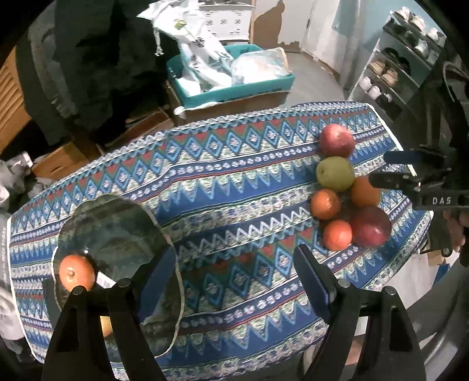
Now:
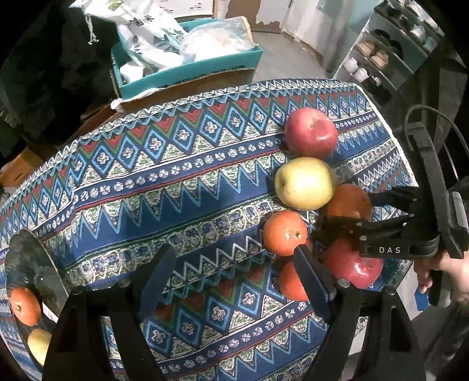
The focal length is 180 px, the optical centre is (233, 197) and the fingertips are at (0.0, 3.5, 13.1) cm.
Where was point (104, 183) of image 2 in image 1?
[198, 164]
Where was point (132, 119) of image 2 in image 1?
[214, 122]
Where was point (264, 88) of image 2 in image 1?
[303, 109]
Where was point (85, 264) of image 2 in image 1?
[181, 221]
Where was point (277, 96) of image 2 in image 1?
[312, 115]
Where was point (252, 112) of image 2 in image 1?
[297, 126]
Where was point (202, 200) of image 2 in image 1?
[271, 182]
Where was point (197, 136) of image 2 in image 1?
[263, 139]
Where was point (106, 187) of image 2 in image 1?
[200, 167]
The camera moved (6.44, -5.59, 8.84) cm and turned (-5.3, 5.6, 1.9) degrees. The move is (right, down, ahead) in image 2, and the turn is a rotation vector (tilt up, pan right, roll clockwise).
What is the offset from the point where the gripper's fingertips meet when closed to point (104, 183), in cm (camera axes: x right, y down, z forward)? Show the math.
In image 1: (198, 164)
Lens distortion: too large to triangulate
Depth by eye: about 16.4 cm
Right of the camera: about -14.5 cm
Down from the camera: about -1.6 cm
From the fingertips = (right, down, depth) - fingertips = (-14.5, -1.6, 16.4) - (0.0, 3.5, 13.1) = (-14.5, -5.1, 3.3) cm
If I closed now, would that point be between the fingertips? no
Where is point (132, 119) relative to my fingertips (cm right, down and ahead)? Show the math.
In image 1: (214, 122)
Lens distortion: too large to triangulate
Depth by eye: about 19.1 cm
Right of the camera: about -13.1 cm
Down from the camera: about -10.2 cm
From the fingertips = (right, down, depth) - fingertips = (-13.1, -10.2, 19.1) - (0.0, 3.5, 13.1) = (-13.1, -13.7, 6.0) cm
If I closed now, would that point be between the fingertips? no
